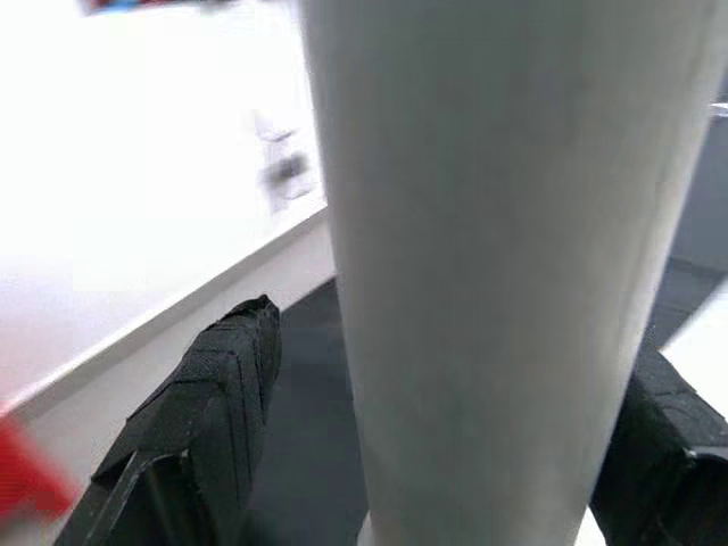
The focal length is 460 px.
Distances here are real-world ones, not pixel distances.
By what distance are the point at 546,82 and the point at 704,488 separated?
5.6 centimetres

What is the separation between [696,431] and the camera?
0.199 ft

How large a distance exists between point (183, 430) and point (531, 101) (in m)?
0.057

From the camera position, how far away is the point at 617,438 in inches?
2.73

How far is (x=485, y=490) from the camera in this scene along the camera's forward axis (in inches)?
2.38

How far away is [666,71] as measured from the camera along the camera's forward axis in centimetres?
3.7

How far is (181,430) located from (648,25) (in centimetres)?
6.6

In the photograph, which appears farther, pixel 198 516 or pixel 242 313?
pixel 242 313

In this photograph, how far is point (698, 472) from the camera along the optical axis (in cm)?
5.9

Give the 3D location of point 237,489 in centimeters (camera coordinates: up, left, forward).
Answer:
(-3.4, 2.0, 7.1)

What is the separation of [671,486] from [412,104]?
60 mm

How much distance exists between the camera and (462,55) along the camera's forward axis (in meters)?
0.036

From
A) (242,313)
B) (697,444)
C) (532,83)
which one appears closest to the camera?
(532,83)

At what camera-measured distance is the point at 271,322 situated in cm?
9.8

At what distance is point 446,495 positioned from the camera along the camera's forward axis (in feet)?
0.205

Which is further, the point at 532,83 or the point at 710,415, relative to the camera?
the point at 710,415

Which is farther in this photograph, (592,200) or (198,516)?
(198,516)

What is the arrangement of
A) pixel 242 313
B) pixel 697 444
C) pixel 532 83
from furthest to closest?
pixel 242 313, pixel 697 444, pixel 532 83

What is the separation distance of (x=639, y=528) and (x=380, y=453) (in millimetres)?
37

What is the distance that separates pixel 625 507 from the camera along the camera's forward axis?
2.65 inches

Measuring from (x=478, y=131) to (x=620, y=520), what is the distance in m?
0.063

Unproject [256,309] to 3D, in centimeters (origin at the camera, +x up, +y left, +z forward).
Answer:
(-0.9, 2.3, 9.7)

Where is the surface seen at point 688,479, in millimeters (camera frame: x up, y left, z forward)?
(-27, -41, 59)
